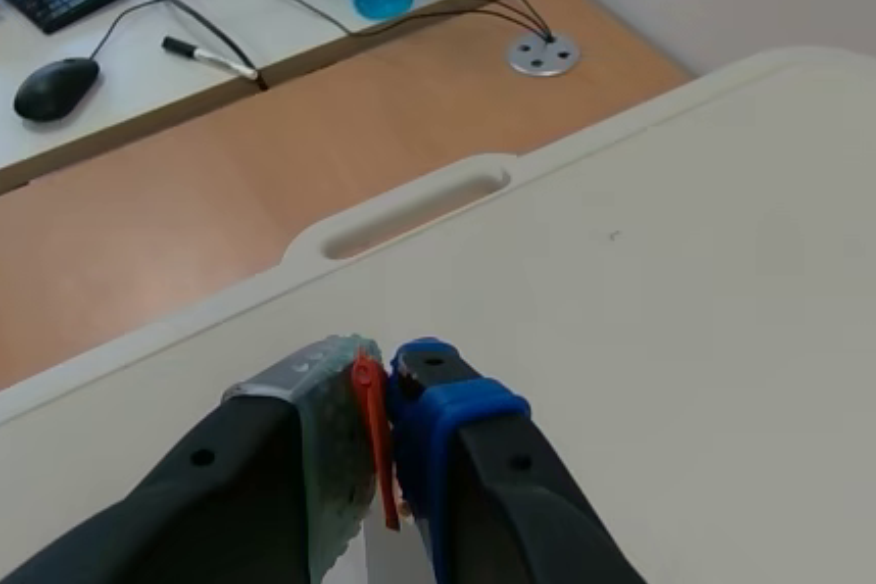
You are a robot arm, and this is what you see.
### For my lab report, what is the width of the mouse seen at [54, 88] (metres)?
approx. 0.053 metres

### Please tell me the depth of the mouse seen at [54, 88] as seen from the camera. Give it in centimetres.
approx. 81.1 centimetres

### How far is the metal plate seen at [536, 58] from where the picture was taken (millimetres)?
approx. 829 millimetres

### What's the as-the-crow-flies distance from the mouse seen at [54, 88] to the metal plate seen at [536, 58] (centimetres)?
approx. 49.6 centimetres

